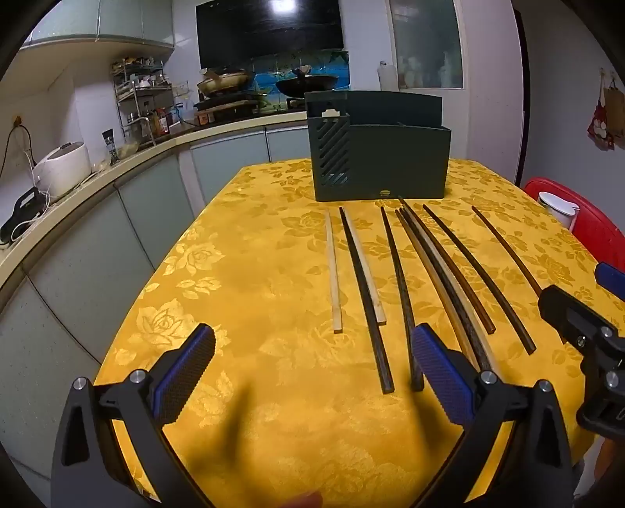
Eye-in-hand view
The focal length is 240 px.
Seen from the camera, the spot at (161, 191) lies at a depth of 0.84 m.
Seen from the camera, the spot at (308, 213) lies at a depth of 0.33 m.
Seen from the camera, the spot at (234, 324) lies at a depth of 0.19 m.
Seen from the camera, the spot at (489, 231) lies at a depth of 0.26 m.
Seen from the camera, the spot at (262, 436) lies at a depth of 0.11 m.
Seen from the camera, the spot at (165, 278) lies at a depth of 0.24 m.
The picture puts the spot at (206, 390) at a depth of 0.14 m.
